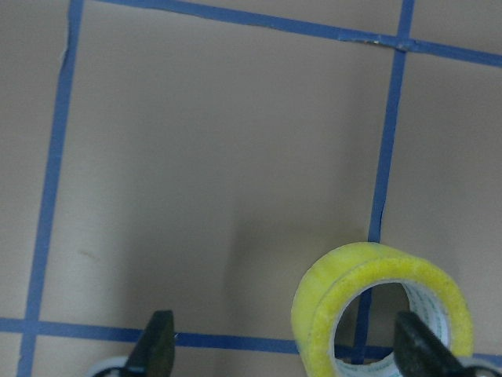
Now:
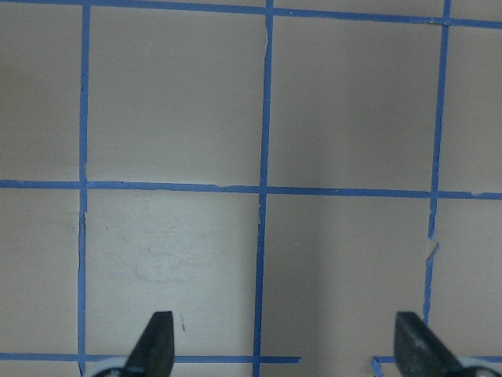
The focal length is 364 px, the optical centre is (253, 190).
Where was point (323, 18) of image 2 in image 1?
[178, 13]
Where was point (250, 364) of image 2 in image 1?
out of view
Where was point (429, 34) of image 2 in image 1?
[371, 64]
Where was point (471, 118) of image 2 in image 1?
[435, 218]
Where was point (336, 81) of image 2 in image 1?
[195, 130]
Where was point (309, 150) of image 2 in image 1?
[133, 254]
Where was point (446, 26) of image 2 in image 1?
[402, 51]
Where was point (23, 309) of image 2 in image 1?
out of view
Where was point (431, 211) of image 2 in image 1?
out of view
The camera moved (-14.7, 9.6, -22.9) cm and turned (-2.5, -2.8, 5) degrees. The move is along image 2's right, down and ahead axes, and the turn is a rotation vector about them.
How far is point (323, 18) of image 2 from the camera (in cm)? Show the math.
Same point in image 1: (178, 13)
Lens distortion: small
Without the rotation = (178, 13) rotated by (2.5, 2.8, -5) degrees = (179, 1)
Shift in x = 179 - 323 = -144 px
Pixels from centre = 179 - 253 = -74 px
Depth = (focal length * move right - pixels from centre * move ahead) / shift = (364 * (-14.7) - (-74) * (-22.9)) / (-144) = (-5350.8 - 1694.6) / (-144) = -7045.4 / (-144) = 48.9 cm
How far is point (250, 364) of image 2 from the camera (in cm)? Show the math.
Same point in image 1: out of view, so can't triangulate
Depth by eye ~ 51.2 cm
